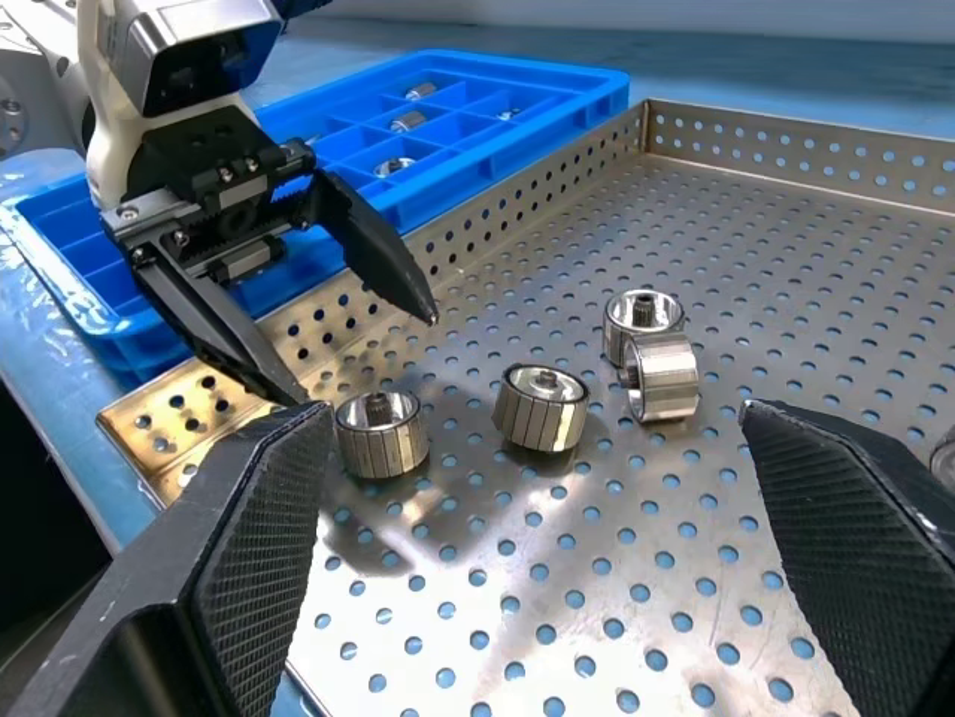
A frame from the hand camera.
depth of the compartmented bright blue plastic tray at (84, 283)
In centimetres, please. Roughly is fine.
28cm
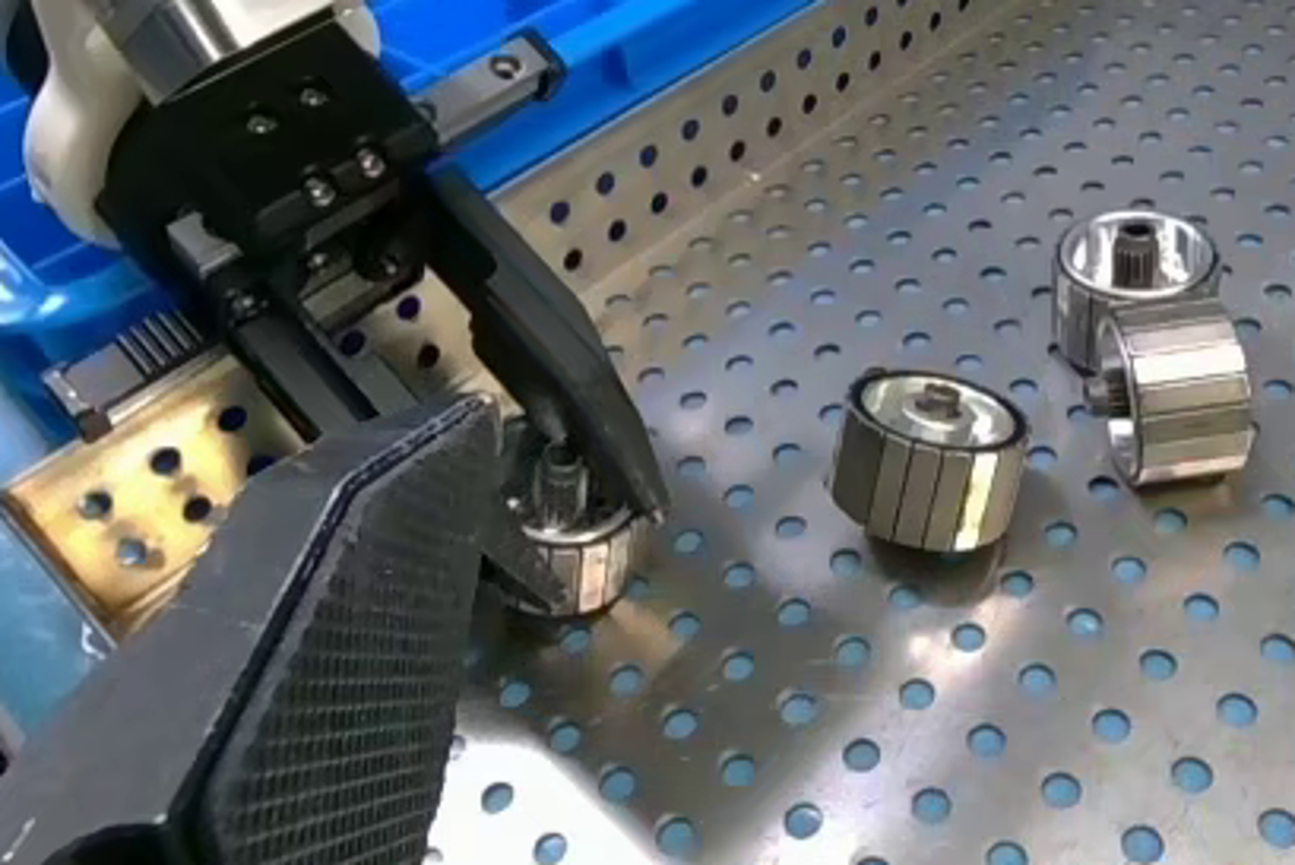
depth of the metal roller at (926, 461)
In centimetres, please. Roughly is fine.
22cm
